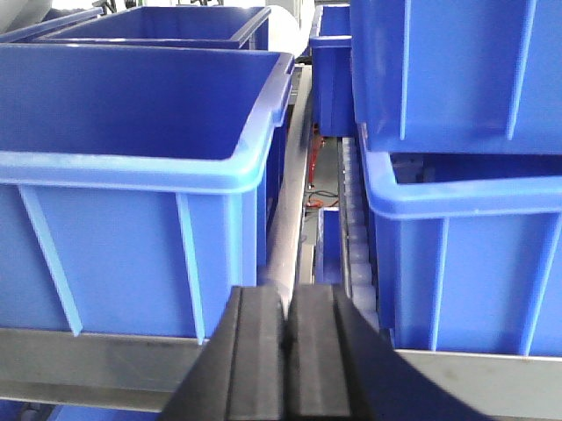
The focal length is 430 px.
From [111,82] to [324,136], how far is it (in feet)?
1.239

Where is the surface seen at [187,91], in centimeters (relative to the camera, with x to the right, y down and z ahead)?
(-11.9, -13.3, 55.0)

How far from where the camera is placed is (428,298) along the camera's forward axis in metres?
0.316

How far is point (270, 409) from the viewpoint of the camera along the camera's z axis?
72mm

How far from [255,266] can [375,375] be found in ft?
0.881

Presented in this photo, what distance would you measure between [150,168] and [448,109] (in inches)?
8.02

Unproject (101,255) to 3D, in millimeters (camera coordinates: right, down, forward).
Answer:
(-124, 41, 300)

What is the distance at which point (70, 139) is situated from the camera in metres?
0.602

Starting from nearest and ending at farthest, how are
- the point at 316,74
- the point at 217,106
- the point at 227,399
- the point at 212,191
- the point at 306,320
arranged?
the point at 227,399 < the point at 306,320 < the point at 212,191 < the point at 217,106 < the point at 316,74

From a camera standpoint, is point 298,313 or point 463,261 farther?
point 463,261

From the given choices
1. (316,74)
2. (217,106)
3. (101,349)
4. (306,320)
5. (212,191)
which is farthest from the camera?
(316,74)

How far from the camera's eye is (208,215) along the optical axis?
272mm

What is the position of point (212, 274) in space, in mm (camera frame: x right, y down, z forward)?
(-47, 54, 299)

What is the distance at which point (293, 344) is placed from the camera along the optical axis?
0.301 ft

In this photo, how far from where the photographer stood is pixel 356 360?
0.079m

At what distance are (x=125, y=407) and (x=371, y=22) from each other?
37.6cm

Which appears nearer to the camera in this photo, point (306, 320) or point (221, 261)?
point (306, 320)

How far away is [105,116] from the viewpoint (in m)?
0.581

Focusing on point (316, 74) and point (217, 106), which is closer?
point (217, 106)

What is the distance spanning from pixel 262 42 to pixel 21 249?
2.585 ft

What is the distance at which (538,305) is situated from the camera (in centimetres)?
30.4

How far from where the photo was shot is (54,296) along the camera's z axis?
1.058 feet

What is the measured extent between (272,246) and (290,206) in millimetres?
80
